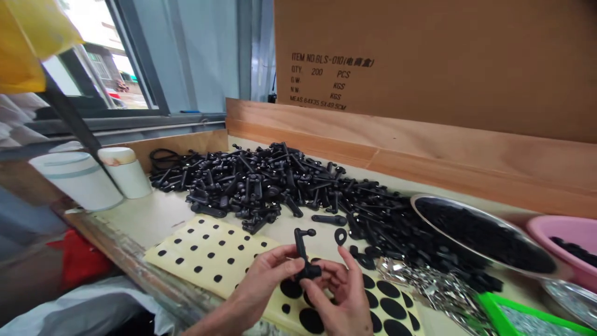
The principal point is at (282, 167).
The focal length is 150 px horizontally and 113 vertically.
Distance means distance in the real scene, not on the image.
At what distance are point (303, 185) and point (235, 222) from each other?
23.9 centimetres

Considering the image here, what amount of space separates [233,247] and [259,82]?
3.578ft

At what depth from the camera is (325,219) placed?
40.4cm

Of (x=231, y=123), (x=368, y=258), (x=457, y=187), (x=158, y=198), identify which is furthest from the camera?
(x=231, y=123)

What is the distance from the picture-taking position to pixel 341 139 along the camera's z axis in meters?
0.54

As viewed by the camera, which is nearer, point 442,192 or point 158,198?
point 158,198

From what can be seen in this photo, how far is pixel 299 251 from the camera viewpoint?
246 millimetres

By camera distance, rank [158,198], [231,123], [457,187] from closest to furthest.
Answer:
1. [158,198]
2. [457,187]
3. [231,123]

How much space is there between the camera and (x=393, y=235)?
38.3 cm

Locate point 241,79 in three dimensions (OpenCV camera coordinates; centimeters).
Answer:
(-23.5, -66.9, 83.5)

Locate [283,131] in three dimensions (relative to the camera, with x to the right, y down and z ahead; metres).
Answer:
(0.003, -0.206, 0.632)

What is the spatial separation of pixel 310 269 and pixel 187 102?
35.17 inches

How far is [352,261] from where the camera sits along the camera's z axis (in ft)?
0.72

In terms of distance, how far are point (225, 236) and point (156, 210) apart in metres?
0.24

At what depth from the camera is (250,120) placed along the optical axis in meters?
0.69

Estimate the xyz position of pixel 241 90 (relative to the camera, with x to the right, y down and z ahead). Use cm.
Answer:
(-24.9, -61.7, 87.7)

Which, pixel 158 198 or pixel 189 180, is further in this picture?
pixel 189 180

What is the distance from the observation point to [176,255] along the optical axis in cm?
28.5

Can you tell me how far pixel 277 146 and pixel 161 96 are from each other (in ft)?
1.64

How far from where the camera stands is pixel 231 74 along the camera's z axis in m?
0.78

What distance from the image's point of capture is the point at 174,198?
0.45 m

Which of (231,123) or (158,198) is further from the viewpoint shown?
(231,123)

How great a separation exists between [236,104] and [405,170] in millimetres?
788
